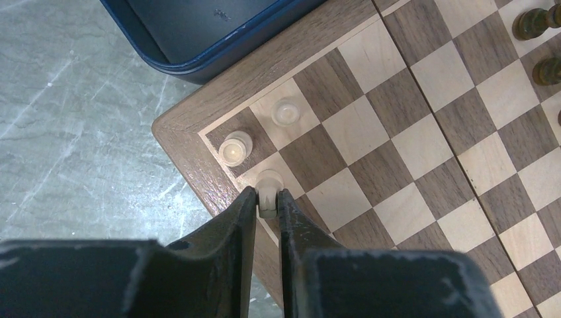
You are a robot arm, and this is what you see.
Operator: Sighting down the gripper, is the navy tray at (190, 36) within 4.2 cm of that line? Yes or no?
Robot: no
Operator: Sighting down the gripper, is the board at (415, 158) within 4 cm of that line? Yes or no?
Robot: no
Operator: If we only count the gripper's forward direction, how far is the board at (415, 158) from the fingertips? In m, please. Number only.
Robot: 0.029
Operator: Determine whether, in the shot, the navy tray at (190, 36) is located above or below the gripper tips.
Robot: above
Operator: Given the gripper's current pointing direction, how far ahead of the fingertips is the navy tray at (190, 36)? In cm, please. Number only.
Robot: 9.0
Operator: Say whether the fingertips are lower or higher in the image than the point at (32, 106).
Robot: lower
